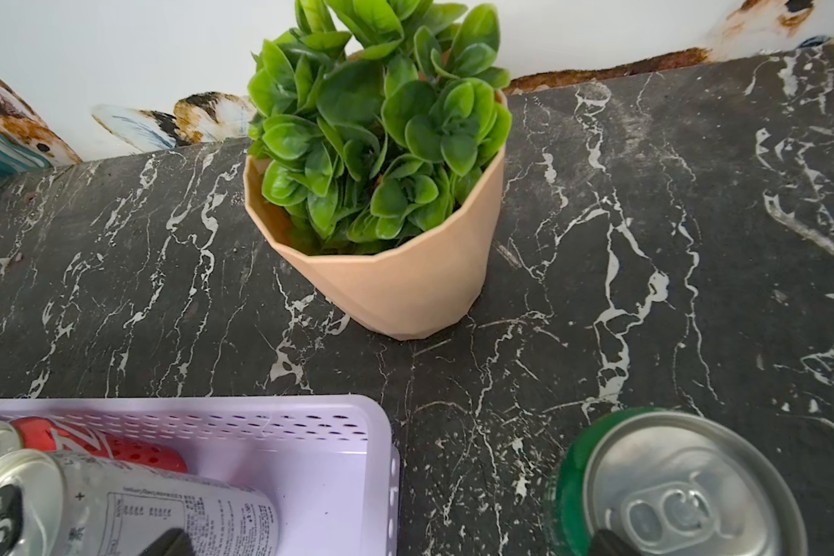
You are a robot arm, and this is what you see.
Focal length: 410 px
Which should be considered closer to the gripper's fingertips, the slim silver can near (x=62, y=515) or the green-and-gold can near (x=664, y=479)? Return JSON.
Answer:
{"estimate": "green-and-gold can"}
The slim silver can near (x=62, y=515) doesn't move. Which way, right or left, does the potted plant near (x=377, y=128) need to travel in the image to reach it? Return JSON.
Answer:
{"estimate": "left"}
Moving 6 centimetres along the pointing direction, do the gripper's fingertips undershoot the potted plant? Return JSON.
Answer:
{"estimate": true}
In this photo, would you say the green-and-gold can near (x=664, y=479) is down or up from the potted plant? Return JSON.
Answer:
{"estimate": "down"}
